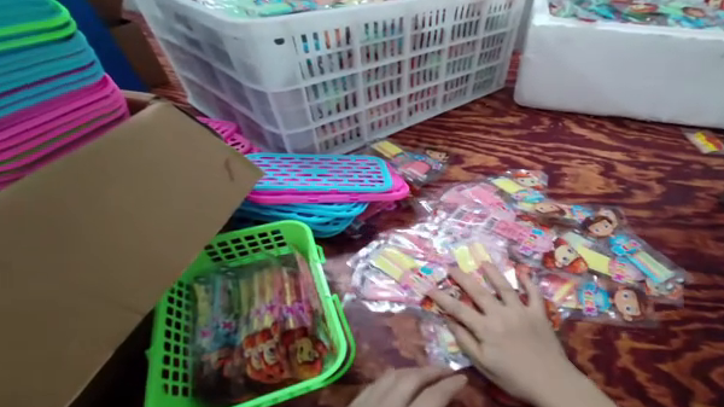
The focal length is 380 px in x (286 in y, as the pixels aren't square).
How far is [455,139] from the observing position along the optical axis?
0.69 metres

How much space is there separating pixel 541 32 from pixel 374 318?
0.67 meters

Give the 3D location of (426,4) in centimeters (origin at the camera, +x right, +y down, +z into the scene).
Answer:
(9.6, -40.2, 51.9)

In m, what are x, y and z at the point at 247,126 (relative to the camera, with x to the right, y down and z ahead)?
(-0.183, -0.173, 0.664)

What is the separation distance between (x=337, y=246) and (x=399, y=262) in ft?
0.32

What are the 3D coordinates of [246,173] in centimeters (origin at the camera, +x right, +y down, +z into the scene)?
(-10.8, -4.2, 40.2)

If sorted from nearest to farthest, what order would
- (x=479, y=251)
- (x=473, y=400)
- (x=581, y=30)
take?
(x=473, y=400), (x=479, y=251), (x=581, y=30)

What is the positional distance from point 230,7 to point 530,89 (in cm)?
56.8

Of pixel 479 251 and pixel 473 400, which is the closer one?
pixel 473 400

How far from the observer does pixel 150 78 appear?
87.7 cm

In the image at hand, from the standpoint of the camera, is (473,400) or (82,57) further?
(473,400)

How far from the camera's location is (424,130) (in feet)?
2.38

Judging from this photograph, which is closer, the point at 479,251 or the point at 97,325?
the point at 97,325

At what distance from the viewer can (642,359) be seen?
0.38 metres

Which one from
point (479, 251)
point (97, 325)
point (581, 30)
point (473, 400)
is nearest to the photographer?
point (97, 325)

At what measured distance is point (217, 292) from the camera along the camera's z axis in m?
0.45

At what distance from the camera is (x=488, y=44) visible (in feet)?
2.24

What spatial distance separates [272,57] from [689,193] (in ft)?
2.29

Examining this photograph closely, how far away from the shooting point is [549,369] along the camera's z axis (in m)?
0.33

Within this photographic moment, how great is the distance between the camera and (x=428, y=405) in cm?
29.0

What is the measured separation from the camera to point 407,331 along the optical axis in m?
0.44

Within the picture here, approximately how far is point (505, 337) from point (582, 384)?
0.08 m

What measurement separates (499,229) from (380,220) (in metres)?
0.17
